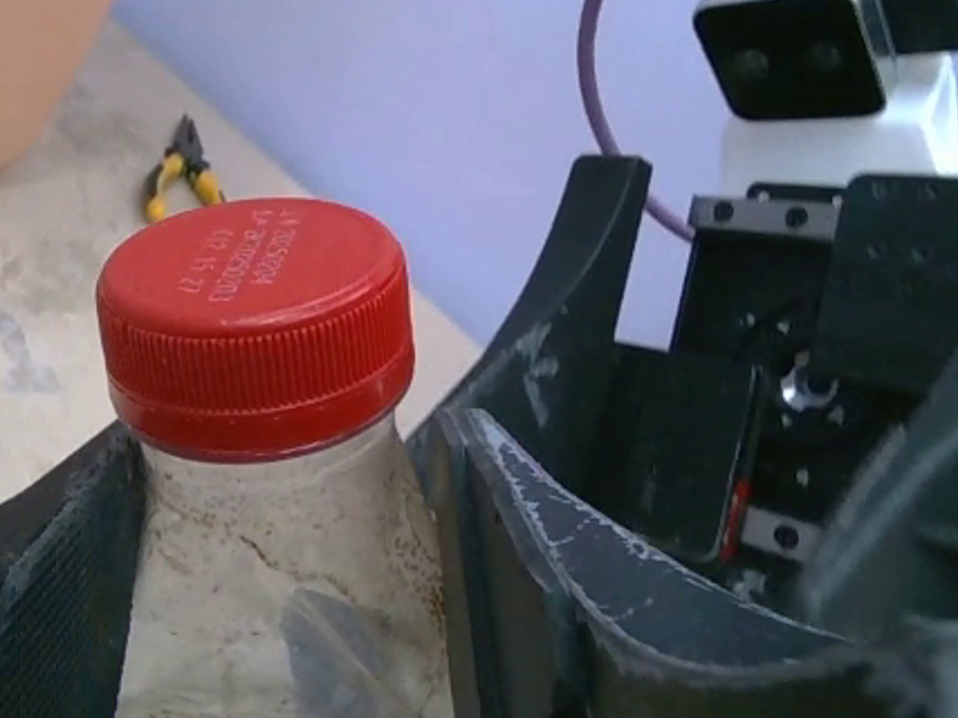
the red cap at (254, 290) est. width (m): 0.038
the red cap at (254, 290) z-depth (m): 0.117
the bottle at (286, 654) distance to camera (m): 0.130
